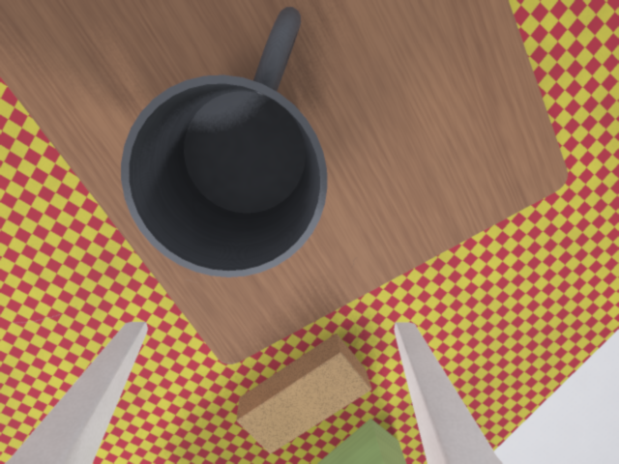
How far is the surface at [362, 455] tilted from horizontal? 90 deg.
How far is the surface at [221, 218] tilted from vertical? 0 deg.
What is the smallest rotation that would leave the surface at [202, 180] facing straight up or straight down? 0 deg.
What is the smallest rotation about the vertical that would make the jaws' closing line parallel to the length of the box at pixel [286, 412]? 37 deg.
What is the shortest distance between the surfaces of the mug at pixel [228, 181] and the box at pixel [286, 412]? 10.5 centimetres.
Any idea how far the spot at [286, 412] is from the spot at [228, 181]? 16.9 centimetres.
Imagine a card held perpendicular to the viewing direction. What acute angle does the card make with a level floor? 18 deg.
